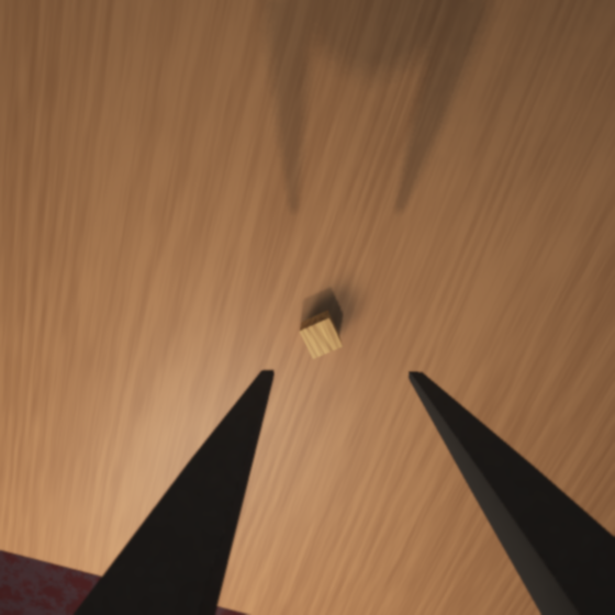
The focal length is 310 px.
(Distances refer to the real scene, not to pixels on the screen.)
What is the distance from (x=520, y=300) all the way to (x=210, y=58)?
0.272m

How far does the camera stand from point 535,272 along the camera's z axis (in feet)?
0.734

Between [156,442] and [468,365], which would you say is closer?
[468,365]

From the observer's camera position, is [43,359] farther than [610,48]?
Yes

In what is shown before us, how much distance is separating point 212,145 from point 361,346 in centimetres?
18.0

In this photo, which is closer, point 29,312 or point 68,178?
point 68,178

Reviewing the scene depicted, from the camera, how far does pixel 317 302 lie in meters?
0.233

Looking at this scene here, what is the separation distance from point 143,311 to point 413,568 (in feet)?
1.113

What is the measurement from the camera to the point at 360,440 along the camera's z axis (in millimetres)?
260

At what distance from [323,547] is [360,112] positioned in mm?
365

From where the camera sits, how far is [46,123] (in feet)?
0.684

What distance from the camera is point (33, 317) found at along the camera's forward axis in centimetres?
24.2

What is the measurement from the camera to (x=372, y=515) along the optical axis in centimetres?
27.8

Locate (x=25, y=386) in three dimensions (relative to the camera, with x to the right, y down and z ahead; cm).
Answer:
(-23.6, 6.6, 25.6)

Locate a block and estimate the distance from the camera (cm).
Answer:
(320, 334), 21.5 cm

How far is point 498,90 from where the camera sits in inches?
7.77

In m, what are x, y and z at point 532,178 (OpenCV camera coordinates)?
(0.153, -0.088, 0.209)

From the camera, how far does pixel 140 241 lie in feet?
0.740
